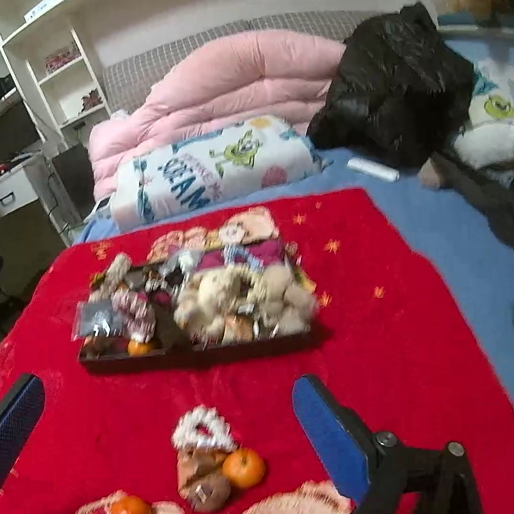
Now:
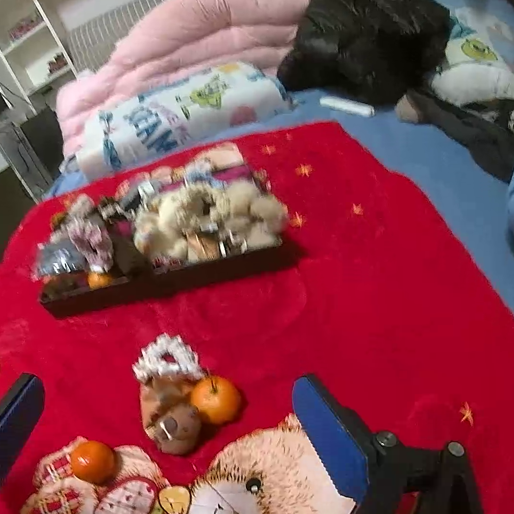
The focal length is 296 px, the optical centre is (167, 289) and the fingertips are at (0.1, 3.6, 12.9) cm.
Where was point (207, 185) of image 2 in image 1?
[246, 268]
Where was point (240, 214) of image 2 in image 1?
[275, 299]
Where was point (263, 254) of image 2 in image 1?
[292, 338]
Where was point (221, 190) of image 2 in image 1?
[258, 274]
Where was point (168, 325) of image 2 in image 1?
[203, 397]
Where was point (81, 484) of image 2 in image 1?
out of view
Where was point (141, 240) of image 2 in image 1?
[182, 317]
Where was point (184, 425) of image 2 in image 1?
[217, 491]
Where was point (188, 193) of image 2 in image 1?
[229, 277]
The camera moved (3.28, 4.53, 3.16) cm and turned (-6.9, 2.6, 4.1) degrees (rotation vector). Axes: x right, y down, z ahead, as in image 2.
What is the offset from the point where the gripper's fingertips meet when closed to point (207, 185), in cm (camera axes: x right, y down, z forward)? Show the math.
Same point in image 1: (246, 268)
Lens distortion: too large to triangulate
Estimated depth ≈ 33.1 cm
Right of the camera ≈ 4.7 cm
Down from the camera ≈ -12.3 cm
Offset = (right, down, depth) - fingertips = (4.7, -12.3, 33.1) - (0.1, 3.6, 12.9) = (4.6, -15.9, 20.2) cm
Between the fingers? no
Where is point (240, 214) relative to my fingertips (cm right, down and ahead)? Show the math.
Same point in image 1: (275, 299)
Lens distortion: too large to triangulate
Estimated depth ≈ 31.6 cm
Right of the camera ≈ 8.1 cm
Down from the camera ≈ -8.4 cm
Offset = (right, down, depth) - fingertips = (8.1, -8.4, 31.6) - (0.1, 3.6, 12.9) = (8.0, -12.0, 18.7) cm
Between the fingers? no
